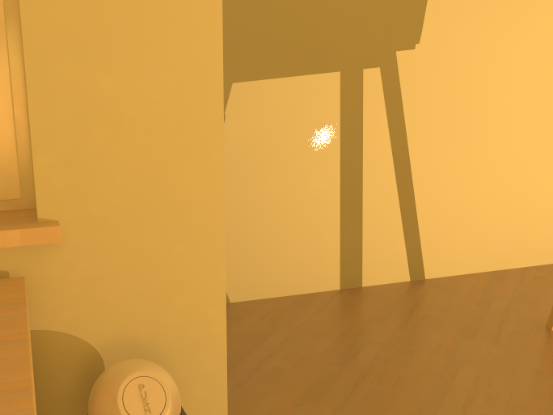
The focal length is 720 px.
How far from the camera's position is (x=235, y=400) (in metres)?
2.53

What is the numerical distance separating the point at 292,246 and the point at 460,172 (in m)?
0.96

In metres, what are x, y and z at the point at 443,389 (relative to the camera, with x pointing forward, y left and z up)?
(2.64, -0.61, -0.66)

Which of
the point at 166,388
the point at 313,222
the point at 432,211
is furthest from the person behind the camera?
the point at 432,211

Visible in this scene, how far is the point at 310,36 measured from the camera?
327 cm

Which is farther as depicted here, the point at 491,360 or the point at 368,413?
the point at 491,360

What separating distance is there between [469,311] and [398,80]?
1.13m

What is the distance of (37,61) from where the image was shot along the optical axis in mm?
1580

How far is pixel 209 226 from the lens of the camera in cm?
181

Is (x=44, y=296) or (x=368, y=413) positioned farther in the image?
(x=368, y=413)

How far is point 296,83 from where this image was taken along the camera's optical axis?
330 centimetres

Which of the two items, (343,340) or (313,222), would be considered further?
(313,222)

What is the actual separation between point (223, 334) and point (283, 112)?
1618 millimetres

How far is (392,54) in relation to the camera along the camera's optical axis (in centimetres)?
343

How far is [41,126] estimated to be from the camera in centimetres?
161

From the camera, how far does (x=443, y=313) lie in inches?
132

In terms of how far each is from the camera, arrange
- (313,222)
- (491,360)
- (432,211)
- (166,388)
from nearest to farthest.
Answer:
(166,388) < (491,360) < (313,222) < (432,211)

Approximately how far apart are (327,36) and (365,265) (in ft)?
3.76

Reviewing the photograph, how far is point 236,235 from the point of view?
3.37 meters

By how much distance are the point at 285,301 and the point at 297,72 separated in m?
1.08

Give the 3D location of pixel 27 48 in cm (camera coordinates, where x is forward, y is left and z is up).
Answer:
(157, 55, 35)

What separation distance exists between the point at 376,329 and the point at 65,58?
6.56 feet

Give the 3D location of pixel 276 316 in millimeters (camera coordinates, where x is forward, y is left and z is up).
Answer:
(3278, 3, -500)
